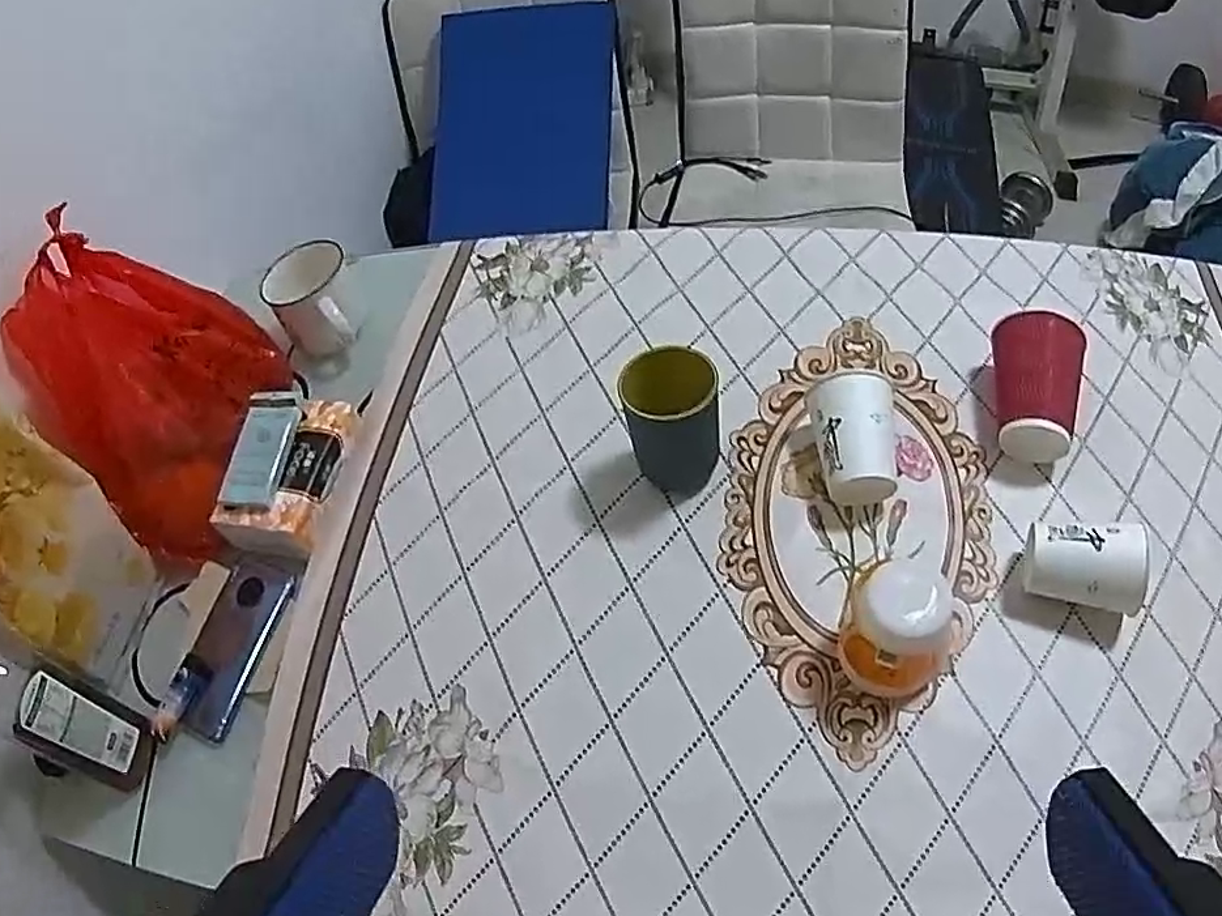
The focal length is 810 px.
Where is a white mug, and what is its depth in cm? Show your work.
Position in the image: (854, 404)
Endpoints: (848, 372), (863, 505)
Size in the image = sqrt((863 - 848)**2 + (505 - 372)**2) = 134 px
Actual size ~ 10.5 cm
Distance from the camera = focal length * actual size / size in the image = 810 * 10.5 / 134 = 63.5 cm
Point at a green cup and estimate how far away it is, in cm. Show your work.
Position in the image: (664, 386)
Endpoints: (666, 347), (670, 493)
Size in the image = sqrt((670 - 666)**2 + (493 - 347)**2) = 146 px
Actual size ~ 11.5 cm
Distance from the camera = focal length * actual size / size in the image = 810 * 11.5 / 146 = 63.8 cm
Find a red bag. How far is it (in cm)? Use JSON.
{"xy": [141, 369], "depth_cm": 55.7}
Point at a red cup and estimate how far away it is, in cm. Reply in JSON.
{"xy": [1035, 345], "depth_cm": 62.2}
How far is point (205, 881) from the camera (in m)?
0.503
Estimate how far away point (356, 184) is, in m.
1.135
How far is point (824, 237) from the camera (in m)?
0.801
